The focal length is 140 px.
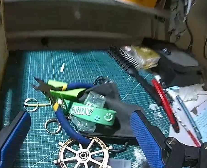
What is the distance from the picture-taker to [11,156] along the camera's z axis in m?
0.064

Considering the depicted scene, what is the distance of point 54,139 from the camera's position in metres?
0.173

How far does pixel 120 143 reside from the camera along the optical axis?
19.5 cm

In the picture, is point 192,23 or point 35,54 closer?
point 35,54

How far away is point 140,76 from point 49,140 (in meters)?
0.230

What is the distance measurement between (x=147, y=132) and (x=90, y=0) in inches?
10.15

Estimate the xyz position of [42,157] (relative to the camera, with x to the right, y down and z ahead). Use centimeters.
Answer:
(-7.3, 9.7, 15.0)

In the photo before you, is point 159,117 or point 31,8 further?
point 31,8

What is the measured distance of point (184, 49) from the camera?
40.4 centimetres

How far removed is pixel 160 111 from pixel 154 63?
0.135 m

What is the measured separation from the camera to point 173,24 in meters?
0.324

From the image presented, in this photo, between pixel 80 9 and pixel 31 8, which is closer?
pixel 31 8

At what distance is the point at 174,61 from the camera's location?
0.313 m

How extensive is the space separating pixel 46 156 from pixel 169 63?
316 mm

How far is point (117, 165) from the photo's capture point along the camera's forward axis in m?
0.159

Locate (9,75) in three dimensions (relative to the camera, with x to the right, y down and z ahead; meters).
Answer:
(-0.178, -0.014, 0.225)

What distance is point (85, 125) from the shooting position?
17.4cm
